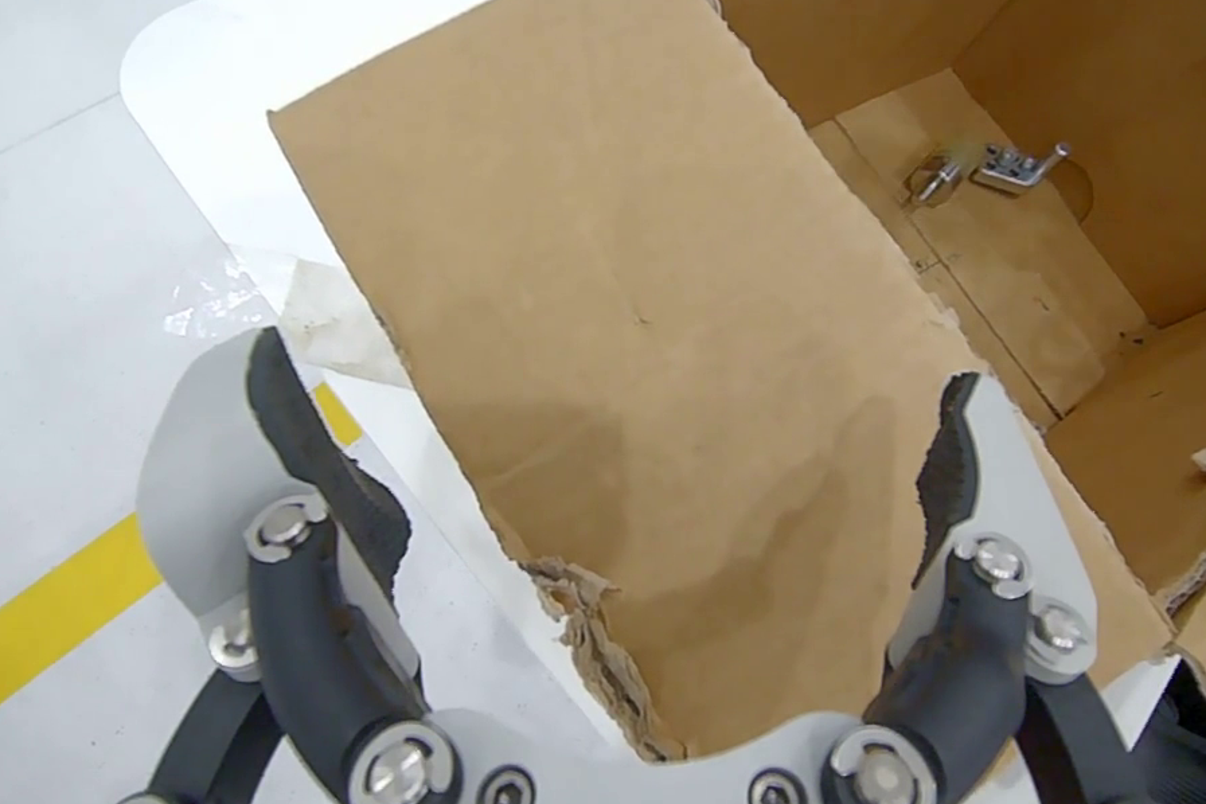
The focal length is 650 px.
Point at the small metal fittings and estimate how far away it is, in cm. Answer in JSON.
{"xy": [987, 174], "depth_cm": 38.3}
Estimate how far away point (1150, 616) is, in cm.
14.1
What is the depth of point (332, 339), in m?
0.281
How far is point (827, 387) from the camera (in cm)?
15.1
